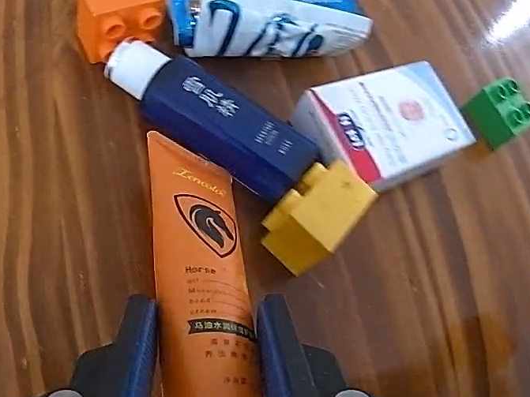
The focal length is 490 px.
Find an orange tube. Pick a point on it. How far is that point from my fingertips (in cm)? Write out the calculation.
Where the fingertips would meet: at (199, 312), depth: about 13.1 cm
Orange tube: at (212, 383), depth: about 9.9 cm
Forward = object depth - fingertip depth = 9.9 - 13.1 = -3.2 cm
Right of the fingertips: about 0.3 cm
Down from the fingertips: about 0.8 cm
Distance = sqrt(forward^2 + right^2 + down^2) = sqrt((-3.2)^2 + 0.3^2 + 0.8^2) = 3.3 cm
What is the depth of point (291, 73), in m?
0.215
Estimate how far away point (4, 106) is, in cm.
17.9
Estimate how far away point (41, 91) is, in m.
0.185
